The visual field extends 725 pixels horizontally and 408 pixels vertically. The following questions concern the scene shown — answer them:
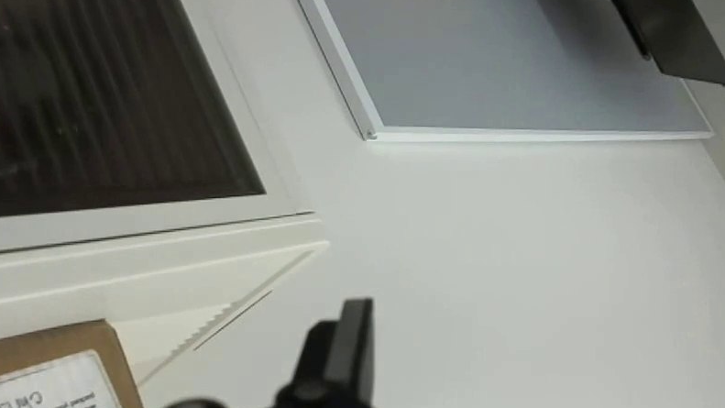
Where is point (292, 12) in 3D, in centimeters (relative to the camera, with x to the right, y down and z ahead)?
(-11.5, -32.3, 118.4)

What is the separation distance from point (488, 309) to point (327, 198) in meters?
0.35

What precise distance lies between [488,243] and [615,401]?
1.329 ft

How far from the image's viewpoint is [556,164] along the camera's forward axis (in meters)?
1.55

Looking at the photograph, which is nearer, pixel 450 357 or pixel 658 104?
pixel 450 357

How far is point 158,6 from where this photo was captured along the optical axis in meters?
0.44

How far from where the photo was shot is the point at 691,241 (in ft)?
6.14

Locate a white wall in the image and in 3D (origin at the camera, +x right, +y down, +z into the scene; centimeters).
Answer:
(519,270), at (29.7, 12.7, 124.6)

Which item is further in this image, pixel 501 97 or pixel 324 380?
pixel 501 97

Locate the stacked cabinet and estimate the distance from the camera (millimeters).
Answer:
[244,119], 432 millimeters

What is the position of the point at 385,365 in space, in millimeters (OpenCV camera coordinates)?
(33, 230, 943)

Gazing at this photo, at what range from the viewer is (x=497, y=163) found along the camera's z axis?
138.3 centimetres

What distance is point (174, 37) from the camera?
43.5cm

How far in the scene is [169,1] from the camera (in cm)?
44.7

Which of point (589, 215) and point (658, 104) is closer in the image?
point (589, 215)

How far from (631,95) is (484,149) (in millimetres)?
798

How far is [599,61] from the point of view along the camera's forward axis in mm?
1889

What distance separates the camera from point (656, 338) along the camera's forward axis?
1469mm

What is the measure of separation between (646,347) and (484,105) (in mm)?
643
